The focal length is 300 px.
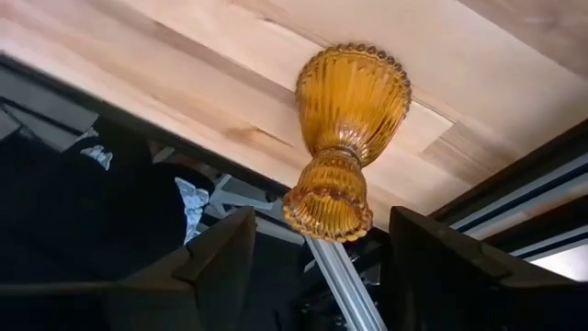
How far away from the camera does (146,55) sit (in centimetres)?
20.3

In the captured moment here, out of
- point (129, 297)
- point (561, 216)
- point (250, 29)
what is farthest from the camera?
point (561, 216)

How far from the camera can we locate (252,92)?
0.673 feet

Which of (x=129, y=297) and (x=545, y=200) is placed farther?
(x=545, y=200)

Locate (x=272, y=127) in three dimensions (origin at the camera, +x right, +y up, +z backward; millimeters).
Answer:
(-21, 29, -225)

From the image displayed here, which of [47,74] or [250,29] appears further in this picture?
[47,74]

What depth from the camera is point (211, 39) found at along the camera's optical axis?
7.18 inches

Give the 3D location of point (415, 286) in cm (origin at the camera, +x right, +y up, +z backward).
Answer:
(3.4, -3.6, -8.8)

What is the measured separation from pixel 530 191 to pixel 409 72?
0.110m

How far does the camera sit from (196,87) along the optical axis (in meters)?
0.214

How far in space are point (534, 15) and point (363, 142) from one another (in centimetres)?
9.4

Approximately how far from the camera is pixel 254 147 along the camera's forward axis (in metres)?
0.247

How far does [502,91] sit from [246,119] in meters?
0.164

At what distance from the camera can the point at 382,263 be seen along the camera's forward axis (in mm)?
280

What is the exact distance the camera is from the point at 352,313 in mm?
229

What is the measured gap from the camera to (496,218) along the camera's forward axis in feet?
0.696

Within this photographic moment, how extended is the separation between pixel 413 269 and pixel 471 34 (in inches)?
4.80
